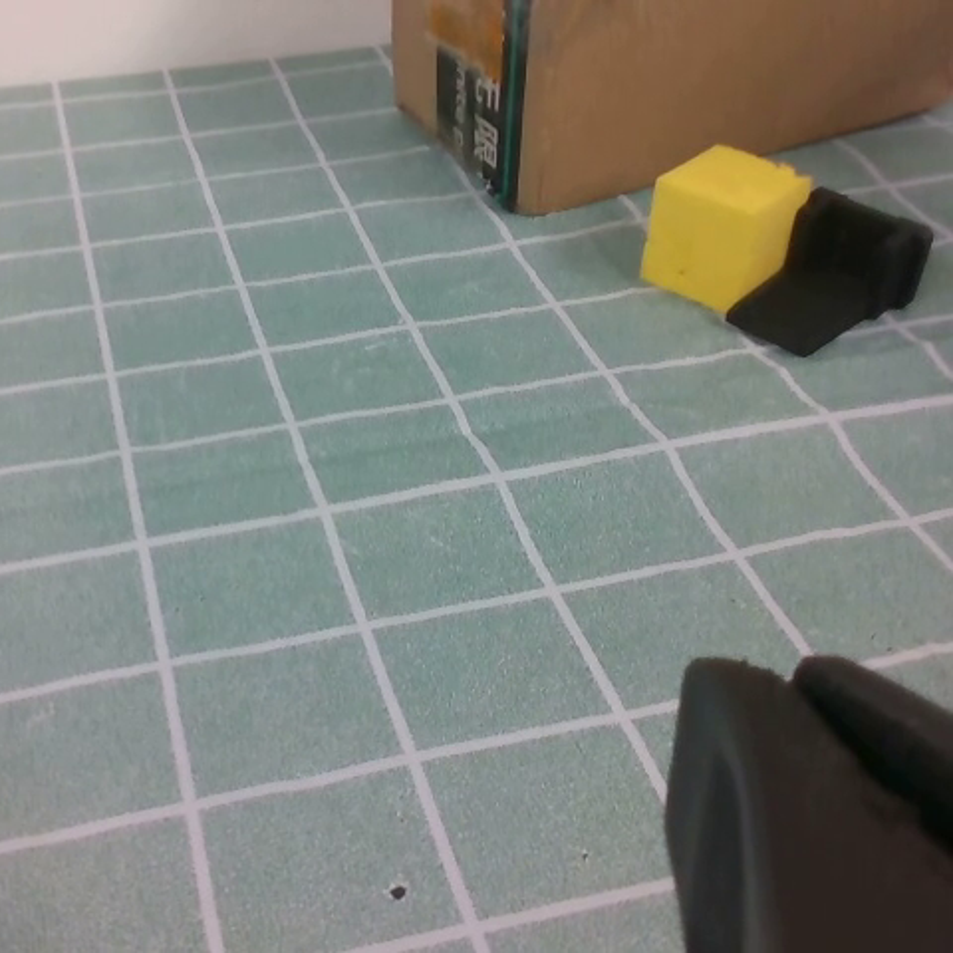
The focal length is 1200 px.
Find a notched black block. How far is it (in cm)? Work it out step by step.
Pixel: (834, 269)
Edges: (787, 350), (885, 213)
Apparent span = sqrt((885 - 787)^2 + (350 - 213)^2) = 168 px
Real span: about 5.1 cm
Depth = focal length * real span / apparent span = 1200 * 5.1 / 168 = 36.4 cm
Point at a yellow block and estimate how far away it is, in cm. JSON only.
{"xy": [719, 223], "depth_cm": 38.1}
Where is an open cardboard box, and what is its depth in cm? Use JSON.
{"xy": [676, 90], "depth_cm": 44.3}
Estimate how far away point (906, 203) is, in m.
0.445
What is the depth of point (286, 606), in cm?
30.3
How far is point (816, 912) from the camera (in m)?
0.061
